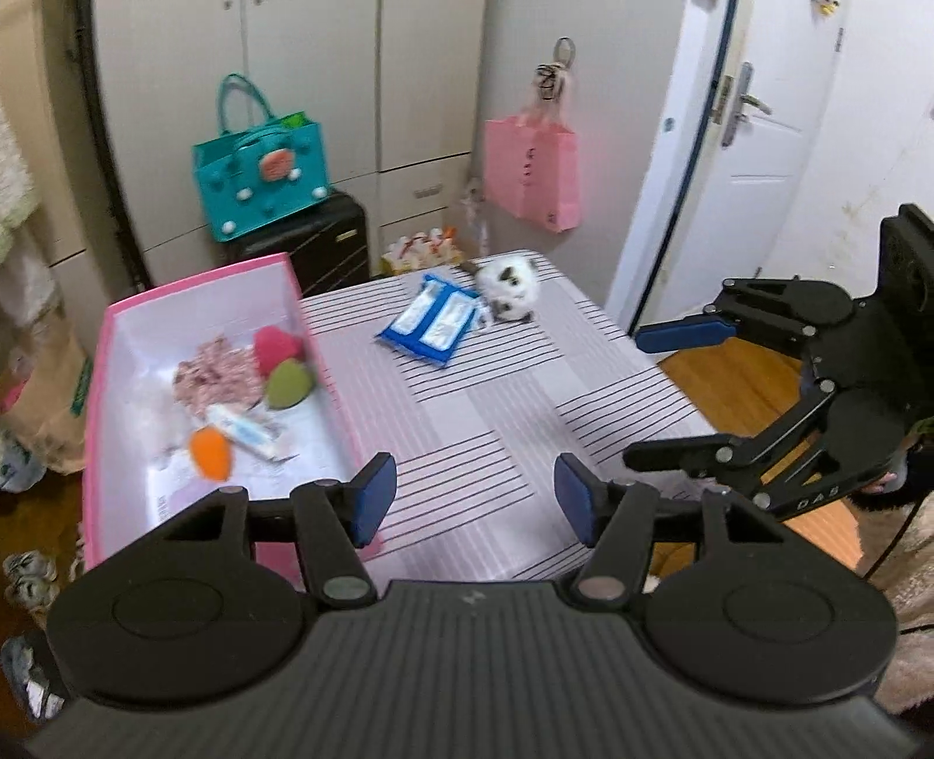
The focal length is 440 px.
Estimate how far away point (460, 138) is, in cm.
123.4
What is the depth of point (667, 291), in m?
1.094
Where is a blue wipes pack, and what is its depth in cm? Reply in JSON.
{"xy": [429, 330], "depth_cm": 47.3}
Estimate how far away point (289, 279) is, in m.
0.381
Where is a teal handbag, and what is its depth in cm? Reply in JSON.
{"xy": [257, 175], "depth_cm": 76.5}
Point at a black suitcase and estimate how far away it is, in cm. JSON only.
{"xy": [322, 238], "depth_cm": 91.9}
